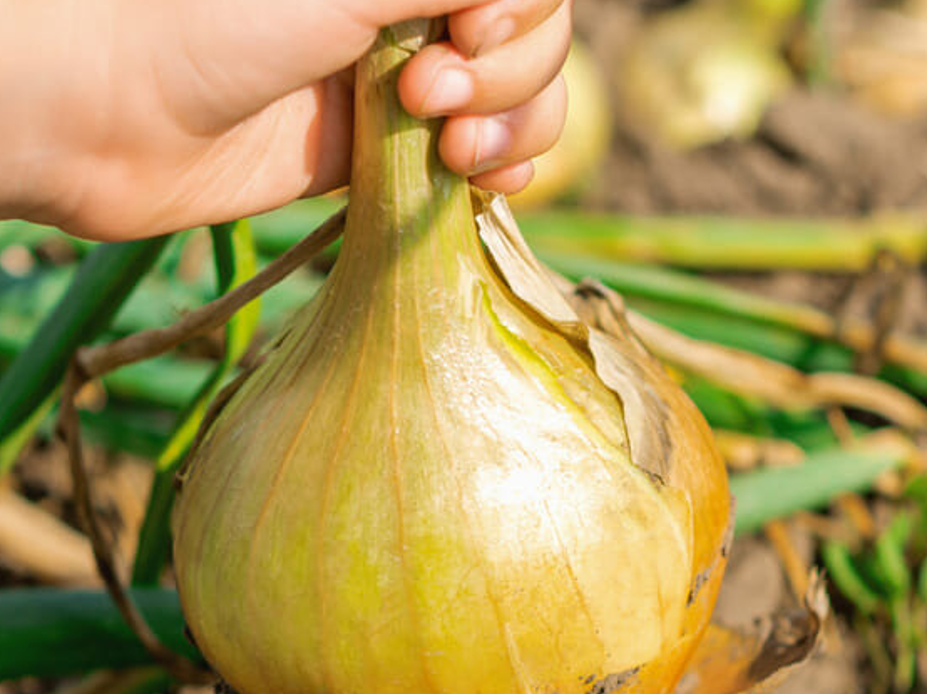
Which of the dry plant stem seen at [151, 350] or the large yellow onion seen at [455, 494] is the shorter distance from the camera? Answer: large yellow onion
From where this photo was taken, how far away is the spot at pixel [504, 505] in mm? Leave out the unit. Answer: 298
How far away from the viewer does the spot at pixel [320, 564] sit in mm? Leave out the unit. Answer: 302
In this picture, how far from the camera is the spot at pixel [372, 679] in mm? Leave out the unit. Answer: 303
